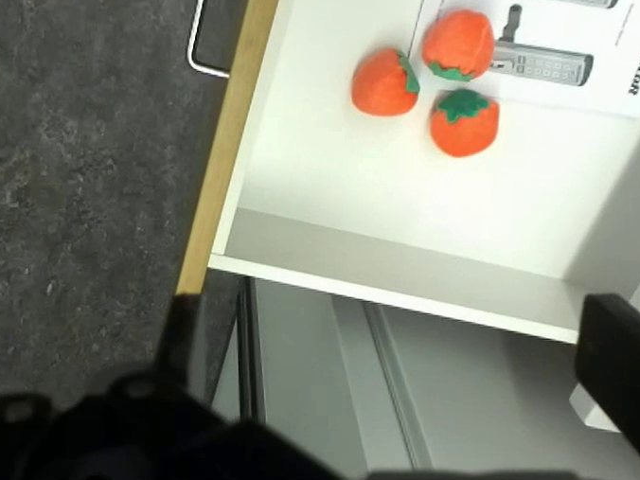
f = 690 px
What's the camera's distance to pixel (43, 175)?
1.375 m
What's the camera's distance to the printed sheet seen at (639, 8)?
0.579 m
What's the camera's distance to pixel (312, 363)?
0.806 m
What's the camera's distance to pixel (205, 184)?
0.489 m
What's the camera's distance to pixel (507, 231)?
0.678 m
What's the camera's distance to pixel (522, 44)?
0.585 m
